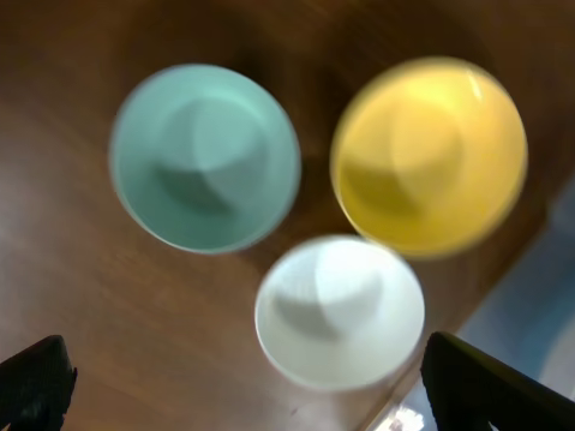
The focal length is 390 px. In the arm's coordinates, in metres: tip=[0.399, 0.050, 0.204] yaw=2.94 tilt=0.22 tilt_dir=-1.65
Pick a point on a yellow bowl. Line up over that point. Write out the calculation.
Yellow bowl: at (431, 154)
Going straight down, the gripper lands at: (259, 195)
Gap right in the image ≈ 0.127 m
Gap up in the image ≈ 0.033 m
Image right, in the arm's axes = (cos(yaw), sin(yaw)) = (cos(2.94), sin(2.94)) = (-0.980, 0.200)
Image up, in the arm's axes = (-sin(yaw), cos(yaw)) = (-0.200, -0.980)
Move = gap right · image right + gap up · image up = 0.127 · (-0.980, 0.200) + 0.033 · (-0.200, -0.980) = (-0.131, -0.007) m
New position = tip + move = (0.399, 0.050) + (-0.131, -0.007) = (0.268, 0.043) m
Length of the move = √((-0.131)² + (-0.007)²) = 0.131 m
Lined up before moving (within 0.02 m)? 0.131 ≥ 0.02, so no
